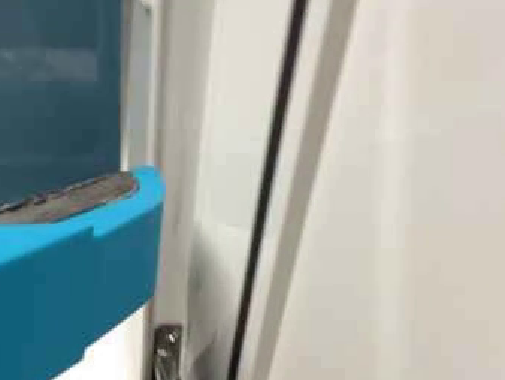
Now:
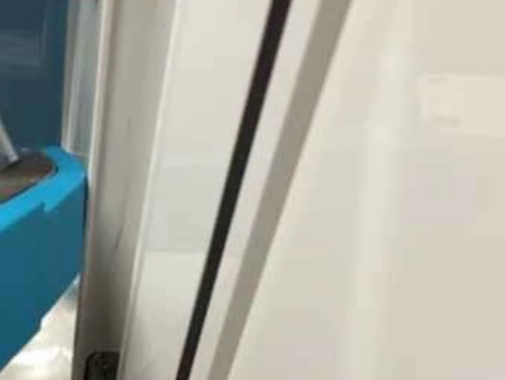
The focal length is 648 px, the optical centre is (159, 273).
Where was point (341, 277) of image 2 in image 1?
[367, 235]
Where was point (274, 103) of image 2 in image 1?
[301, 95]
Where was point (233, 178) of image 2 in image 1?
[272, 160]
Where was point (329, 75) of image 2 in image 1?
[345, 68]
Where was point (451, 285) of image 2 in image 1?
[454, 231]
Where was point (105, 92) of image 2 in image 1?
[159, 96]
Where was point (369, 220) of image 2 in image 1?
[386, 185]
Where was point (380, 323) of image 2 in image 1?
[401, 271]
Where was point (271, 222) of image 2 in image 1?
[306, 194]
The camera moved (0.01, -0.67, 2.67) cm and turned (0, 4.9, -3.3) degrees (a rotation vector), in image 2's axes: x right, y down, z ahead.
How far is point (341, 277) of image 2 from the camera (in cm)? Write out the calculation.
Same point in image 1: (367, 235)
Lens distortion: small
Without the rotation = (367, 235) rotated by (0, -4.9, 3.3) degrees = (309, 246)
Shift in x = 309 − 341 = -32 px
Pixels from centre = 309 − 159 = 150 px
Depth = (focal length × move right − pixels from centre × move ahead) ÷ shift = (648 × 0.01 − 150 × 2.67) ÷ (-32) = (6.48 − 400.5) ÷ (-32) = -394.02 ÷ (-32) = 12.3 cm
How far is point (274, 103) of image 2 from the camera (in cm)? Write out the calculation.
Same point in image 1: (301, 95)
Lens distortion: small
Without the rotation = (301, 95) rotated by (0, -4.9, 3.3) degrees = (254, 105)
Shift in x = 254 − 274 = -20 px
Pixels from centre = 254 − 159 = 95 px
Depth = (focal length × move right − pixels from centre × move ahead) ÷ shift = (648 × 0.01 − 95 × 2.67) ÷ (-20) = (6.48 − 253.65) ÷ (-20) = -247.17 ÷ (-20) = 12.4 cm
